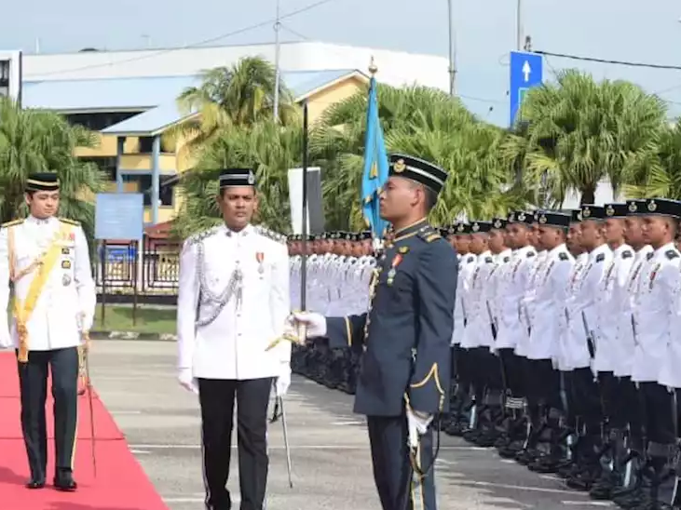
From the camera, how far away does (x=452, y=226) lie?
72.1 feet

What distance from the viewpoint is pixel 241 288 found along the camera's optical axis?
11005 mm

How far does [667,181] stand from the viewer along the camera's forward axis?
2484cm

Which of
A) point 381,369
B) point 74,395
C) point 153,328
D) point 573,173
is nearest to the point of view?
point 381,369

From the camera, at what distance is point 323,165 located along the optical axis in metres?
37.8

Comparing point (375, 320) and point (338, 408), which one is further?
point (338, 408)

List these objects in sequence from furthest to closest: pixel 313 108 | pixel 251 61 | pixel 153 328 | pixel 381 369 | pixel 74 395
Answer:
pixel 313 108
pixel 251 61
pixel 153 328
pixel 74 395
pixel 381 369

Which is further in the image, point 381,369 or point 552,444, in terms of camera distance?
point 552,444

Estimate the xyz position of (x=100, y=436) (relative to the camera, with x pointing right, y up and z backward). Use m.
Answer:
(-2.10, -1.59, -16.74)

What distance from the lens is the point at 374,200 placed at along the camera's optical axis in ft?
80.7

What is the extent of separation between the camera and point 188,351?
10920mm

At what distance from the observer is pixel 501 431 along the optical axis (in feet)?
56.3

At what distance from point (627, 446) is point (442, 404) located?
498 cm

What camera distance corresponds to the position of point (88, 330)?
43.5 ft

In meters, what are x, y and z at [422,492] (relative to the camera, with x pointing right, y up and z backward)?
(0.37, -1.06, -8.46)

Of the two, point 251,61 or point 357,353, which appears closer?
point 357,353

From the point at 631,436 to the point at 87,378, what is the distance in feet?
12.7

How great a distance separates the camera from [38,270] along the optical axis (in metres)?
13.0

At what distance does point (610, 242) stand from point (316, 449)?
390 centimetres

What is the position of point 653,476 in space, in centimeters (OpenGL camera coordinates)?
(207, -147, -1248)

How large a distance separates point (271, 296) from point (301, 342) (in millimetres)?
1946

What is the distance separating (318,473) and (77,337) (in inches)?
103

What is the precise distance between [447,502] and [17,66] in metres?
25.0
